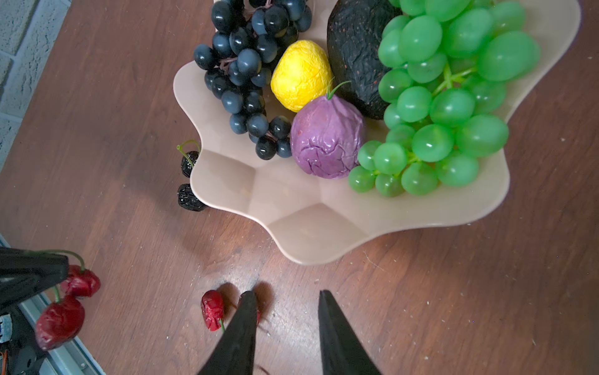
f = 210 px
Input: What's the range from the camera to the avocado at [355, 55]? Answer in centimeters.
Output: ~15 centimeters.
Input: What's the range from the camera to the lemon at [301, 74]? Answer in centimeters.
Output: ~16 centimeters.
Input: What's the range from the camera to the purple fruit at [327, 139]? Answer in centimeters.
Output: ~14 centimeters.
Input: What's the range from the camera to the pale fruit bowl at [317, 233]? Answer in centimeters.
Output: ~14 centimeters.
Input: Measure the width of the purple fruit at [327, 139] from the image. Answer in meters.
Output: ~0.05 meters.
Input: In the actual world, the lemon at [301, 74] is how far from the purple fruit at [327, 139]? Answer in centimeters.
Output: ~6 centimeters.
